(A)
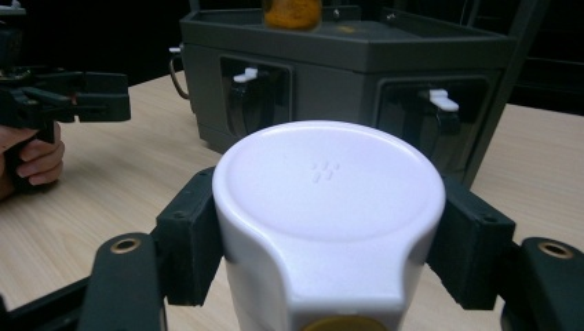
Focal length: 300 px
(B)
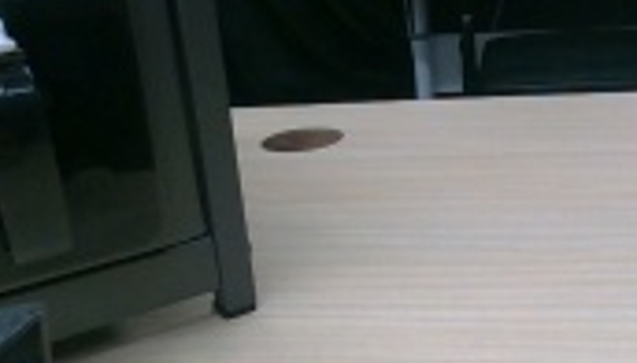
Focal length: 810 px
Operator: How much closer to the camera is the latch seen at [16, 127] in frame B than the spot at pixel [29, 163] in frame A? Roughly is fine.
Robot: 3 inches
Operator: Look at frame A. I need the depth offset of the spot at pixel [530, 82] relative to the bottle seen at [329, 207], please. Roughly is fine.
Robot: 48 inches
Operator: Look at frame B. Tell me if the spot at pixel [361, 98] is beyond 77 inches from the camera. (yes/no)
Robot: yes
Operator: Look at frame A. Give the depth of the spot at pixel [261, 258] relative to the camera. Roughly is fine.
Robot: 3 inches
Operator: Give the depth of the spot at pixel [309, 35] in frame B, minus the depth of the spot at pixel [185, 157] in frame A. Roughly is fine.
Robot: 79 inches
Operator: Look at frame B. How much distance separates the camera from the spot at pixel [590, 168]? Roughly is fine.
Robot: 20 inches
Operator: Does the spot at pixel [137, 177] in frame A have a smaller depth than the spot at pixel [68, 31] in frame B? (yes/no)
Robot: no
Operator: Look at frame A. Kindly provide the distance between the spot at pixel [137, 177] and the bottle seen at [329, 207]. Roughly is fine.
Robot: 15 inches
